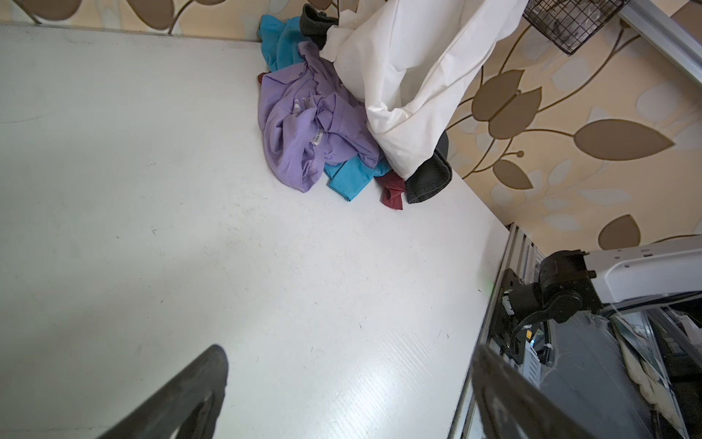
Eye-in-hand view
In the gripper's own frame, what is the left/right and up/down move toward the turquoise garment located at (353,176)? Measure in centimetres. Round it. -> Go 1 centimetre to the right and 4 centimetres down.
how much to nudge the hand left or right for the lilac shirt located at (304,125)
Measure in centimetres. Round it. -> Should be 7 centimetres to the left.
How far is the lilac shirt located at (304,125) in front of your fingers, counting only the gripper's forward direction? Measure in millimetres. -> Looks like 337 millimetres.
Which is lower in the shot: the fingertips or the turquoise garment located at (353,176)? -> The fingertips are lower in the shot.
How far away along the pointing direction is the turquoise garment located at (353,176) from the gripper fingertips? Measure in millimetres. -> Still 354 millimetres.
